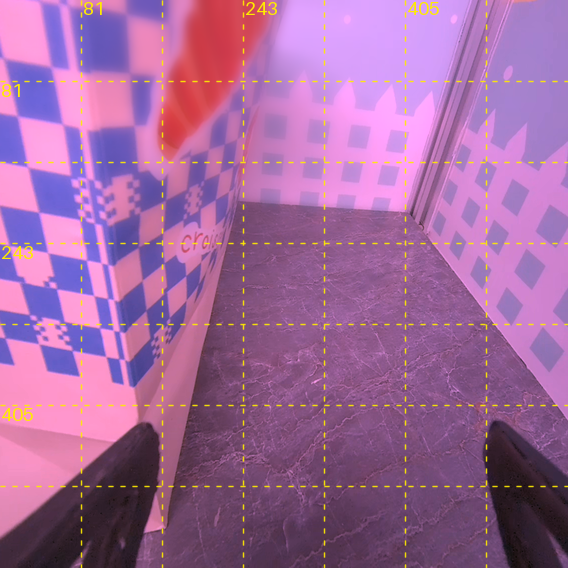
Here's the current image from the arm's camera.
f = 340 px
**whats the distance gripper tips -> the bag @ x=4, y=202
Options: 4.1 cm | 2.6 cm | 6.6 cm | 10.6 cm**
10.6 cm

